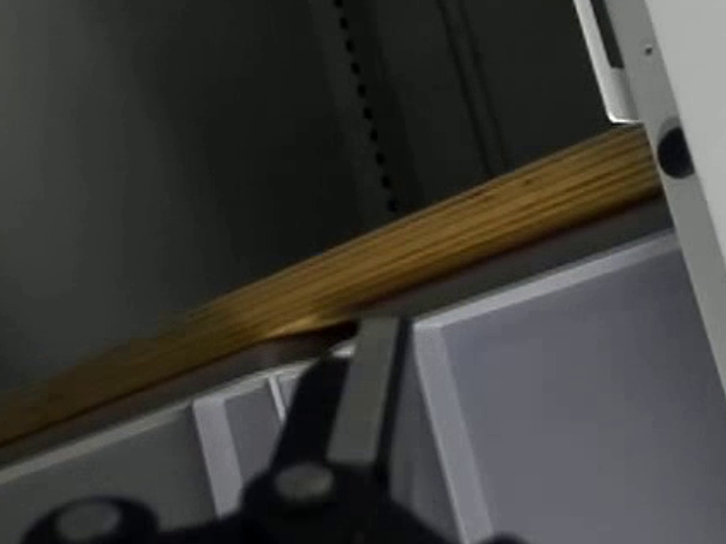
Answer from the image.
[request] Compute the depth of point (615,479) in camera coordinates. Measure in mm. Roughly is fine. Return JSON.
[reply] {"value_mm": 409}
[request] What's the camera's distance to the wood-edged shelf located at (447,246) in mm? Roughly is fine. Return JSON.
[reply] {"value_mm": 446}
[request] From the camera, how far is point (683,145) in mm? Roughly is fine. Return JSON.
[reply] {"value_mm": 341}
[request] What's the camera depth reading for point (62,72) in mm? Roughly is fine. Return JSON.
[reply] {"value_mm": 1012}
[request] I'd like the distance from the camera to point (404,95). Measure in mm. Roughly is fine. Return JSON.
[reply] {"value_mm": 1269}
[request] What is the depth value of point (131,253) in mm? Roughly is fine. Return JSON.
[reply] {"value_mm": 1010}
[request] What's the z-distance of point (222,71) from the camera in mm? Roughly is fine. Return JSON.
[reply] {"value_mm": 1143}
[request] Checking: how far is point (256,445) from my camera right now in mm? Roughly is fine. Return JSON.
[reply] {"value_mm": 518}
